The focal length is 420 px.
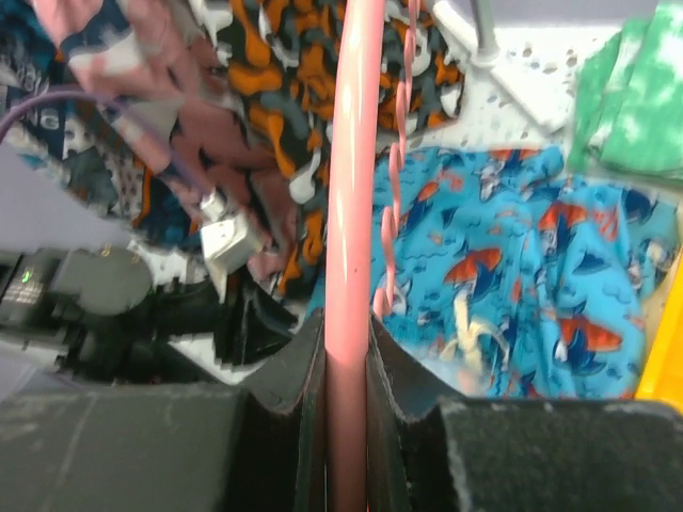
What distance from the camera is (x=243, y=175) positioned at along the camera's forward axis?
56.3 centimetres

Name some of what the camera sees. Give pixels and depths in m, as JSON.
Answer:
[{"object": "shorts", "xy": [512, 267], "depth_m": 0.447}]

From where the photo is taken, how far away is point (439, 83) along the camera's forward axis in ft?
2.103

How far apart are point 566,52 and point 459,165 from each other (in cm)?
26.4

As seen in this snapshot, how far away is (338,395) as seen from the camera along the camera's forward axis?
0.321 feet

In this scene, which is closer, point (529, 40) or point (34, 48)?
point (34, 48)

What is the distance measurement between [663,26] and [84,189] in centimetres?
71.5

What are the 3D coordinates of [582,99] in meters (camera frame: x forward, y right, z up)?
(0.546, 0.305, 0.214)

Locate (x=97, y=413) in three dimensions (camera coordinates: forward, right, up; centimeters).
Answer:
(3.3, -2.0, -1.2)

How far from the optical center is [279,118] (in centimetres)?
37.1

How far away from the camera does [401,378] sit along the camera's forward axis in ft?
0.270

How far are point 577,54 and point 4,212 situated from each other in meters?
0.929

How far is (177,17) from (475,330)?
427 mm

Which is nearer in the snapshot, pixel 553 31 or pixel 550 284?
pixel 550 284

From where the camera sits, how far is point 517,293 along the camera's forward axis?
0.447m

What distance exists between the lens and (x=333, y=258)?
103 millimetres

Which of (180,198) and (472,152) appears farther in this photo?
(472,152)

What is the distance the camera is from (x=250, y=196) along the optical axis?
577 mm
